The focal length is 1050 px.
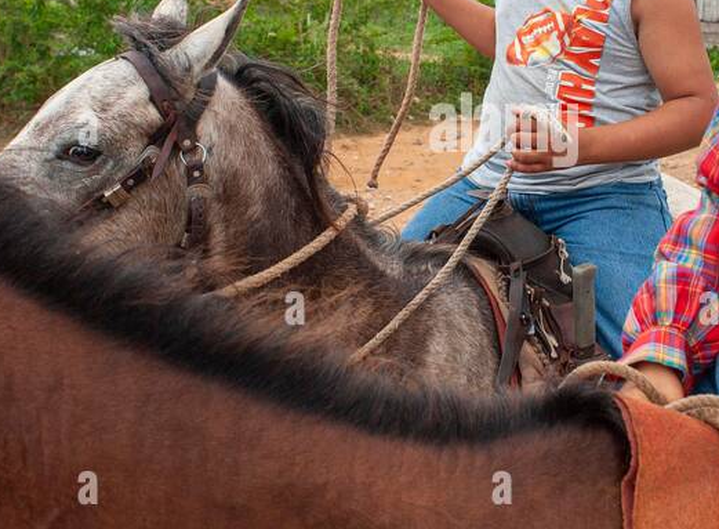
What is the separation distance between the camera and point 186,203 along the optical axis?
2936mm

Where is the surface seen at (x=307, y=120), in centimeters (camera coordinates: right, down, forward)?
(-15, -43, 317)

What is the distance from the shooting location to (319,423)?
58.7 inches

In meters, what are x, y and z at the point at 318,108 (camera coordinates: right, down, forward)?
(-0.12, -0.47, 3.17)

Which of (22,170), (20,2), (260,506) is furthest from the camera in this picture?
(20,2)

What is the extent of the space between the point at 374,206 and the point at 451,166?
255 centimetres

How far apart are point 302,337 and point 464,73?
1375 cm

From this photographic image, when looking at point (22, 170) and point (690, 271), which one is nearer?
point (690, 271)

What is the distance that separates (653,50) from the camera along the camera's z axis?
2.93 meters

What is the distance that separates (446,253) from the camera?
3.16m

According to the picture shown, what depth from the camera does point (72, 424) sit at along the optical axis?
1.44 m

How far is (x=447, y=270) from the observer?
2901 millimetres

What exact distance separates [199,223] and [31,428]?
156cm

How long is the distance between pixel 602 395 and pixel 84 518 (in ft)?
2.38

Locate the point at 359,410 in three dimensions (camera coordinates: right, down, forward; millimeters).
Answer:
(4, 206, 1516)

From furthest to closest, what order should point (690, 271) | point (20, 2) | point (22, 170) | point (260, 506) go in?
point (20, 2) > point (22, 170) > point (690, 271) > point (260, 506)

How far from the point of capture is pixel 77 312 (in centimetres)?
150

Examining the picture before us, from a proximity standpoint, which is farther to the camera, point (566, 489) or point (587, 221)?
point (587, 221)

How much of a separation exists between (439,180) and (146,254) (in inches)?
396

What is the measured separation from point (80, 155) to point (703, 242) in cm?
174

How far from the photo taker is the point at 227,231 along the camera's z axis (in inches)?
120

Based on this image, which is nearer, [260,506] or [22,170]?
[260,506]

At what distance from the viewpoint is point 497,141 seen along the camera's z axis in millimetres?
3313
